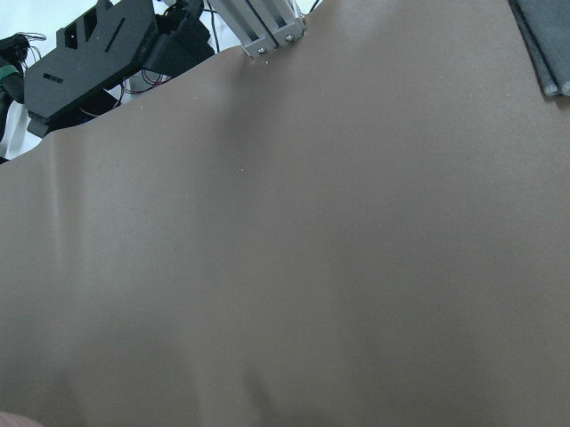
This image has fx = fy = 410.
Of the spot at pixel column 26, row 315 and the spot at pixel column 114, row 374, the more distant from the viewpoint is the spot at pixel column 26, row 315.
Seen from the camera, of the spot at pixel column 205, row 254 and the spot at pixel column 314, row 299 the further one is the spot at pixel column 205, row 254.
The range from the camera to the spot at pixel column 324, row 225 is 374 mm.
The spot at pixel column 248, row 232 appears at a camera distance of 407 mm.
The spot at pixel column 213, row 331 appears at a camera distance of 395 mm.
